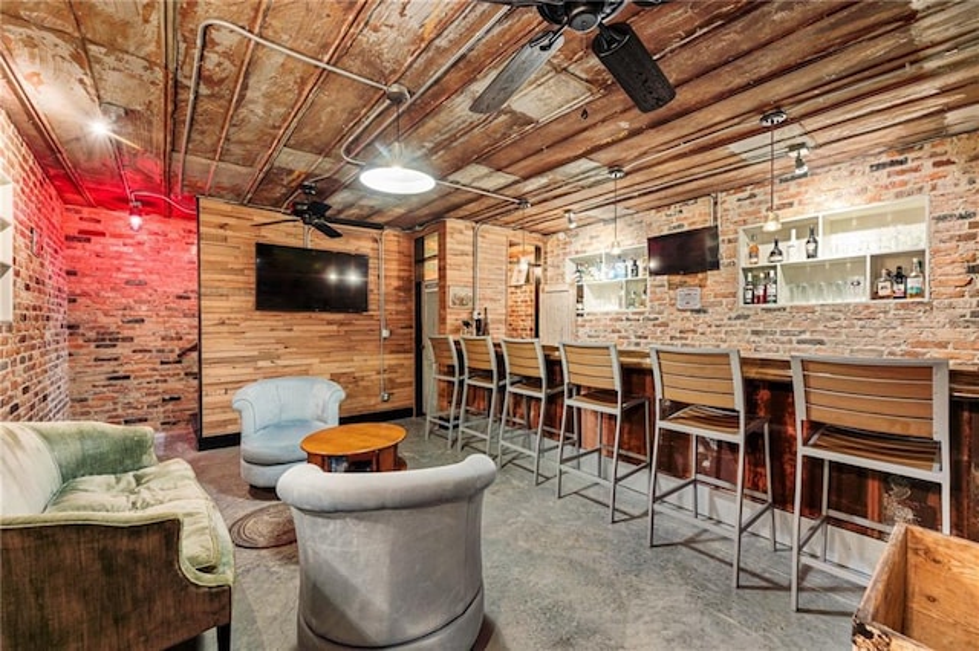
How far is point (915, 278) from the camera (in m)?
3.225
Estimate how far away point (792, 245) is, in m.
3.930
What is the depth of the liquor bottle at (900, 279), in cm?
330.4
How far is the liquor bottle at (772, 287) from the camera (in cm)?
403.9
